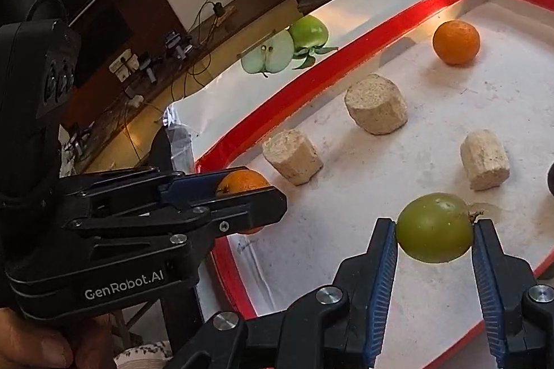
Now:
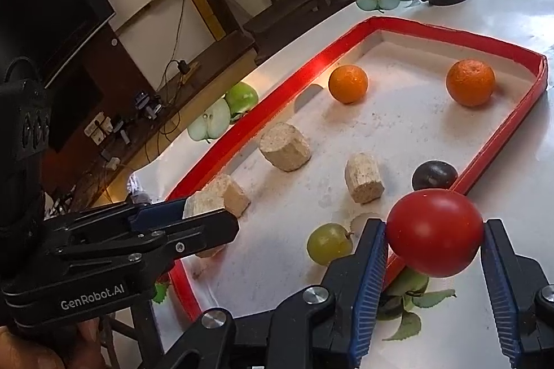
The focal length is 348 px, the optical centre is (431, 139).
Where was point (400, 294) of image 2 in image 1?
hidden
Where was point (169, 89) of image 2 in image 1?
[202, 30]
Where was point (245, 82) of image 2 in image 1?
[313, 16]
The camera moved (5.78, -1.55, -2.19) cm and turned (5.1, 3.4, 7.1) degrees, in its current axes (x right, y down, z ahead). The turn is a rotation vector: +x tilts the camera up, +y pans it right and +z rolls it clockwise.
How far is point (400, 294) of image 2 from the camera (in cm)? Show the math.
Same point in image 1: hidden, so can't triangulate
Depth ≈ 18.1 cm
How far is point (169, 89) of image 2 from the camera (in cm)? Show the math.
Same point in image 1: (202, 30)
Lens distortion: too large to triangulate
Depth ≈ 152.9 cm
